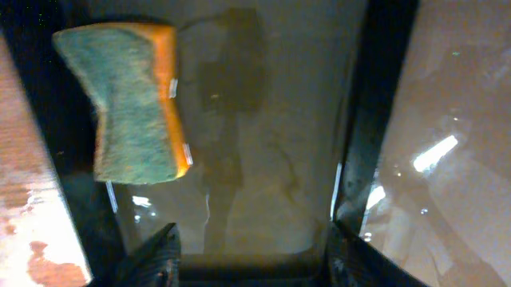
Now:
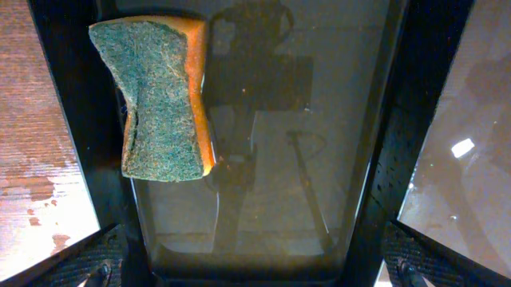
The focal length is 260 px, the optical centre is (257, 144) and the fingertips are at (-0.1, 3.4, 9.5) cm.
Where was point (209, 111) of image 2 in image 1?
[183, 115]
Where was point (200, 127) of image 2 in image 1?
[173, 130]
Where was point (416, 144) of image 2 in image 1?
[377, 142]
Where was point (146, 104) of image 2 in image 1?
[117, 109]
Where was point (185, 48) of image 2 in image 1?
[153, 53]
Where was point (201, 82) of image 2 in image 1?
[172, 86]
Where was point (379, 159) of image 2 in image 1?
[348, 157]
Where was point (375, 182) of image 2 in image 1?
[346, 179]
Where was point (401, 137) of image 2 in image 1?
[364, 134]
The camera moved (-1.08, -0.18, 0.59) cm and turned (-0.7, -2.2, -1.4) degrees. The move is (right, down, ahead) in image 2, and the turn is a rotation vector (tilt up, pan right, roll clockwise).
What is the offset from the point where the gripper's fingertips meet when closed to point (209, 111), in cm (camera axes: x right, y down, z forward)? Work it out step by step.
Match in image 1: (183, 115)
Lens distortion: small
Without the rotation = (183, 115) rotated by (0.7, 2.2, 1.4) degrees = (194, 110)
Parallax in x = 194 - 209 = -15 px
Pixels from centre = 194 - 257 = -63 px
Depth = (focal length * move right - pixels from centre * move ahead) / parallax = (260 * (-1.08) - (-63) * 0.59) / (-15) = (-280.8 - (-37.17)) / (-15) = -243.63 / (-15) = 16.2 cm
Right of the camera = (x - centre x) * depth / focal length = (209 - 257) * 16.2 / 260 = -3.0 cm
Down from the camera = (y - centre y) * depth / focal length = (111 - 144) * 16.2 / 260 = -2.1 cm
From the fingertips = (right, down, depth) - fingertips = (-3.0, -2.1, 16.2) - (-0.1, 3.4, 9.5) = (-2.9, -5.5, 6.7) cm
Would the fingertips close on that exact spot? no
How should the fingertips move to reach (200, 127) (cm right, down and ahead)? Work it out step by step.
Match in image 1: (173, 130)
Lens distortion: small
Without the rotation = (173, 130) rotated by (0.7, 2.2, 1.4) degrees = (184, 125)
Parallax in x = 184 - 200 = -16 px
Pixels from centre = 184 - 257 = -73 px
Depth = (focal length * move right - pixels from centre * move ahead) / parallax = (260 * (-1.08) - (-73) * 0.59) / (-16) = (-280.8 - (-43.07)) / (-16) = -237.73 / (-16) = 14.9 cm
Right of the camera = (x - centre x) * depth / focal length = (200 - 257) * 14.9 / 260 = -3.3 cm
Down from the camera = (y - centre y) * depth / focal length = (127 - 144) * 14.9 / 260 = -1.0 cm
From the fingertips = (right, down, depth) - fingertips = (-3.3, -1.0, 14.9) - (-0.1, 3.4, 9.5) = (-3.2, -4.4, 5.4) cm
Would the fingertips close on that exact spot? no
